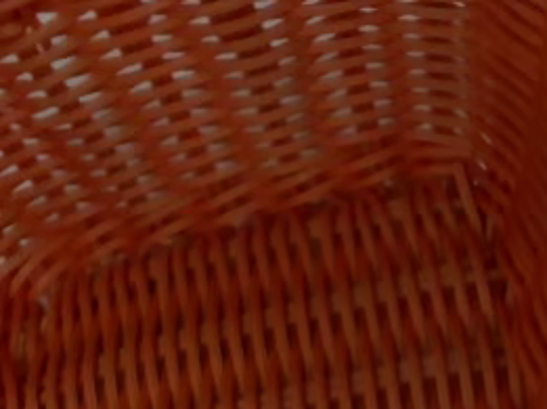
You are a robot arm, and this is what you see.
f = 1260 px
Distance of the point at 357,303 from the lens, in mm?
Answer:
316 mm.
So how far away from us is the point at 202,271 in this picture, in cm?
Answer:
33.6 cm.
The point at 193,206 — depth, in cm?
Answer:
33.8 cm.
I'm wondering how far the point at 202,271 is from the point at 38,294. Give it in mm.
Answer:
45 mm.
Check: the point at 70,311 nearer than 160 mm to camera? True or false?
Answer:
False.
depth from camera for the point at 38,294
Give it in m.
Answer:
0.347 m.
